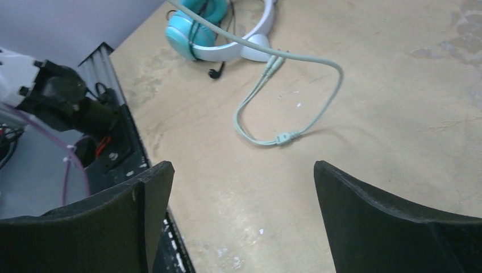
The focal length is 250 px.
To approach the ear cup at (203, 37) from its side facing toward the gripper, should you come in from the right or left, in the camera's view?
right

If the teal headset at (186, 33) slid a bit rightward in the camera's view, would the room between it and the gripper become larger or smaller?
smaller

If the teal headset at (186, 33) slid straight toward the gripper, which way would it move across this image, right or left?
right

